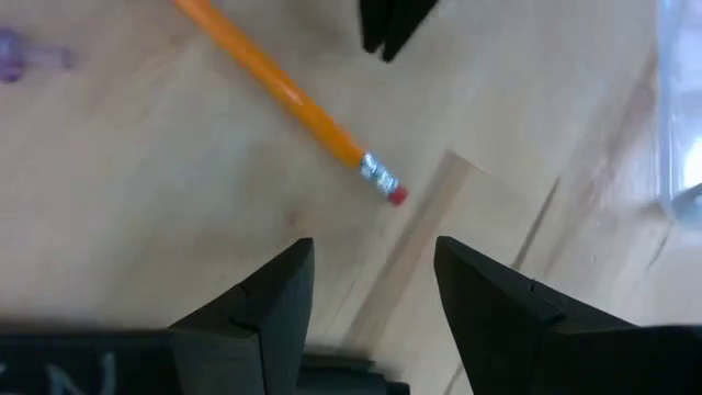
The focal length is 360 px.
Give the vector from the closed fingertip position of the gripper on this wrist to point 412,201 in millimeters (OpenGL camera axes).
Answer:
(11, 17, -16)

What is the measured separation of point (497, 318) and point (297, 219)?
67mm

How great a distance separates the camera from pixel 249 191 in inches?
4.49

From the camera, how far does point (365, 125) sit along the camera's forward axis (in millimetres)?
121

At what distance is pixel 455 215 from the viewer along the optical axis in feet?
0.422

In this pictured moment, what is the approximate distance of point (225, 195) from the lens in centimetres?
11.3

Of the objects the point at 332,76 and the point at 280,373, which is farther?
the point at 332,76

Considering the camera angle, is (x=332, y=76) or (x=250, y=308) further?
(x=332, y=76)

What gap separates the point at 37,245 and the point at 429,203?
12.1 cm

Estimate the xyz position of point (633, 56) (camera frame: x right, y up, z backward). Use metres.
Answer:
(0.113, 0.056, -0.141)

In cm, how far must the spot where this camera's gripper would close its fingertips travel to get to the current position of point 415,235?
2.1

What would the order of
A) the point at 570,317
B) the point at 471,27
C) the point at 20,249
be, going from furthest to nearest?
1. the point at 471,27
2. the point at 20,249
3. the point at 570,317

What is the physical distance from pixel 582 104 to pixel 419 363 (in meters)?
0.116

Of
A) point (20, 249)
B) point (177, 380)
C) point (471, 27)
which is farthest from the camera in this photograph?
point (471, 27)

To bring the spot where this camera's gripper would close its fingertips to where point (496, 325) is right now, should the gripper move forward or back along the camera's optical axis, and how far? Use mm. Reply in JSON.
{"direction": "back", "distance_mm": 35}

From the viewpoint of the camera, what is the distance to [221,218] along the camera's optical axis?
11.3cm

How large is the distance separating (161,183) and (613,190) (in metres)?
0.166

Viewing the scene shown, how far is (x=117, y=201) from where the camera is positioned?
10.7cm

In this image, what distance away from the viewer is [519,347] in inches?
2.61

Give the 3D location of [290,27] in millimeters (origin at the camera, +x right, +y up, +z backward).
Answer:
(-19, 54, -115)

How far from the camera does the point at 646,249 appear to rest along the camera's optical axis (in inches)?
5.75

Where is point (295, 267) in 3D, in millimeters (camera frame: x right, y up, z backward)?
(-13, -16, -83)

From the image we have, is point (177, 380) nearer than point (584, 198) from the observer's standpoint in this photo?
Yes

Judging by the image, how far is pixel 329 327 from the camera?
121mm

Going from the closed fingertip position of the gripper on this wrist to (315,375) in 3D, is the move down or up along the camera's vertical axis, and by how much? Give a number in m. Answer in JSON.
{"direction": "down", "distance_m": 0.040}

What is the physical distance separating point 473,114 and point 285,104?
6.6cm

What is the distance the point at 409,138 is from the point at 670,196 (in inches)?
4.60
